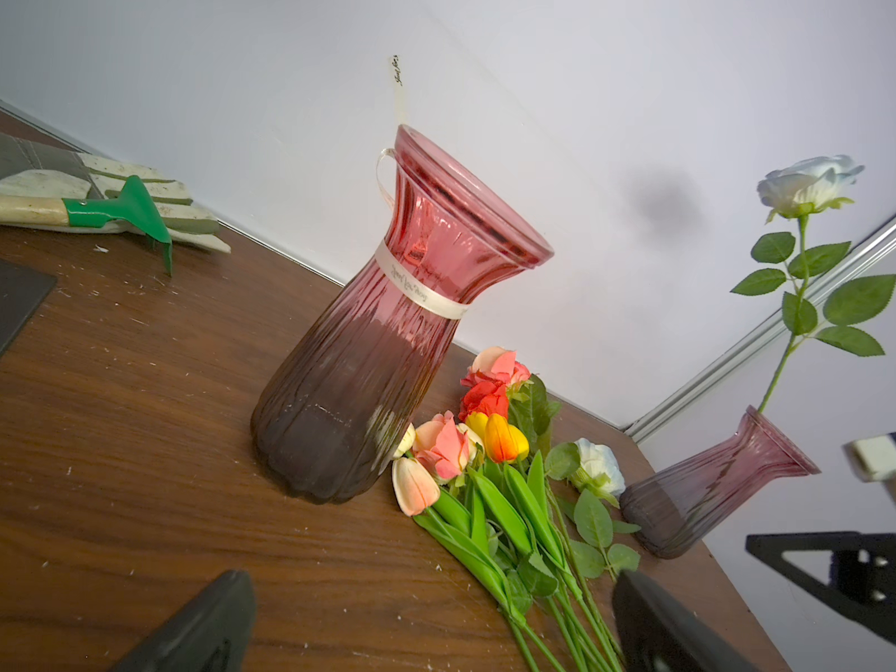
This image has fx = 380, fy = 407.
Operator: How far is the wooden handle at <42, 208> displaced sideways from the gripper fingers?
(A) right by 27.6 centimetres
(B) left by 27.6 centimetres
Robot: B
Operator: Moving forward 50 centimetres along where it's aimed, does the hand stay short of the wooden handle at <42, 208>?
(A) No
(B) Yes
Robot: A
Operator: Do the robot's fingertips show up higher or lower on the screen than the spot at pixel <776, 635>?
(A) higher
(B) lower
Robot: A
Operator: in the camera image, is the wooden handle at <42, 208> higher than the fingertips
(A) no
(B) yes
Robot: B
